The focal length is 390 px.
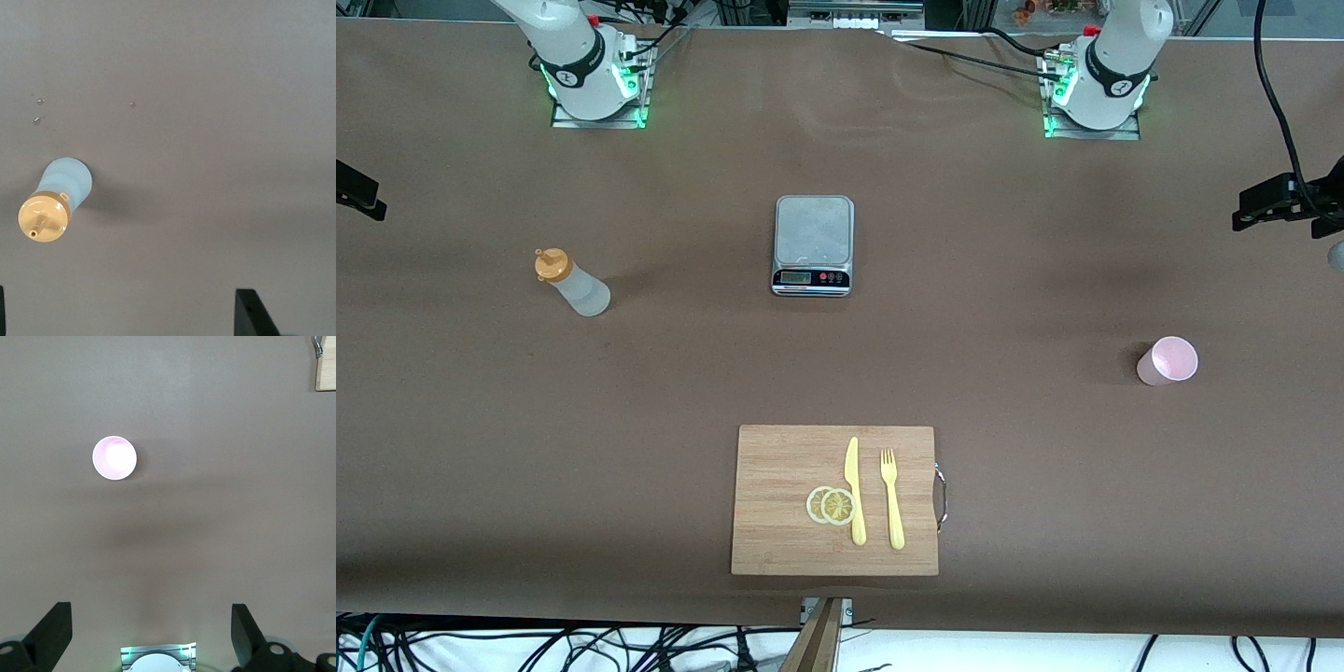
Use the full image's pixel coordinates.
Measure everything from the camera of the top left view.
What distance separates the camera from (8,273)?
601 mm

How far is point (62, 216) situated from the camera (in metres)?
0.417

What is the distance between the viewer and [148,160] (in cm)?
57.1

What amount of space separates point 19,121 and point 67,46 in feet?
0.414

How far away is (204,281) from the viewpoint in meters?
0.620

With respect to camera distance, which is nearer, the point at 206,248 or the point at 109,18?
the point at 109,18

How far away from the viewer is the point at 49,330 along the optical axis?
62.7 centimetres

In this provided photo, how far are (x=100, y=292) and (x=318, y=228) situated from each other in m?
0.348

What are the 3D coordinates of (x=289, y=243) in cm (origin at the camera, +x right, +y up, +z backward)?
(18.5, -11.4, -61.2)

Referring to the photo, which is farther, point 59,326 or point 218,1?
point 59,326

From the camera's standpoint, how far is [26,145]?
556 mm

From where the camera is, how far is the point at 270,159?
0.580 m

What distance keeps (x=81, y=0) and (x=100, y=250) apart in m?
0.361

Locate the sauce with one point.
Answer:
[54, 204]

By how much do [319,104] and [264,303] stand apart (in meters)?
0.318

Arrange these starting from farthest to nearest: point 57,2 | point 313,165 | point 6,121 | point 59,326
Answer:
point 59,326, point 313,165, point 6,121, point 57,2

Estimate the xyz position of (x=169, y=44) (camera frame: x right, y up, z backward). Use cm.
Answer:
(0.1, 17.1, -53.5)

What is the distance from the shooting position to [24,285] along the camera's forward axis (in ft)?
1.991
